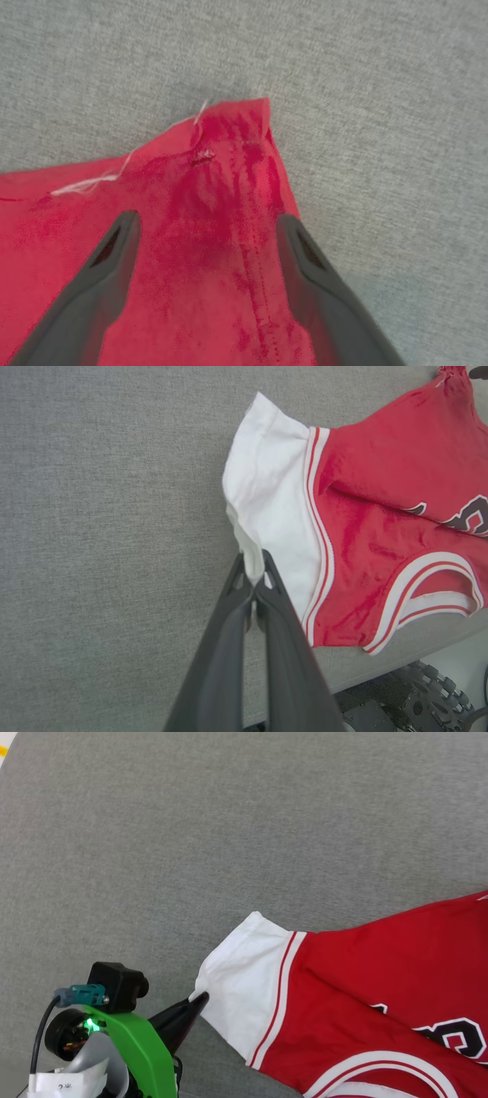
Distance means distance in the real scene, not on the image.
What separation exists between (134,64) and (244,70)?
1.66 inches

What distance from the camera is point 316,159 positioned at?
0.445ft

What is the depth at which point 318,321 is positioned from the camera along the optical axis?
78mm

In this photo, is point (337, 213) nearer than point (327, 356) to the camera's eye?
No

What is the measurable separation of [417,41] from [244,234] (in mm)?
95

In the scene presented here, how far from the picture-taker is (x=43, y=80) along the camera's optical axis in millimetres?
125

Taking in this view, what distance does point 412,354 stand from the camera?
15.0 centimetres

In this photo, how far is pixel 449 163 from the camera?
0.14 metres

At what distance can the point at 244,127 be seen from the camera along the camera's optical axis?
128 millimetres

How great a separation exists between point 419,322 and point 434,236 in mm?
36

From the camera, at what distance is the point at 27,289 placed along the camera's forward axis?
0.434 ft

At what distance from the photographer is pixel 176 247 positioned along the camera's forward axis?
0.437 ft

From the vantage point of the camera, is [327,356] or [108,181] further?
[108,181]

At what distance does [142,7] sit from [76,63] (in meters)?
0.03

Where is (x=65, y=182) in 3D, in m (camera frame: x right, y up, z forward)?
(-0.072, 0.000, 0.129)

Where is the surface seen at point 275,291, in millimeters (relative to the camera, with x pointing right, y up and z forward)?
(12, -43, 135)

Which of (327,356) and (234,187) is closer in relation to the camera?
(327,356)

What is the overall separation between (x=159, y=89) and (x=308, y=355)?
0.12 m

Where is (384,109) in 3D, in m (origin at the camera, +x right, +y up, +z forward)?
(0.052, 0.027, 0.136)

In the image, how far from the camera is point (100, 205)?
0.424 ft

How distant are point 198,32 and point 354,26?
5.7 centimetres
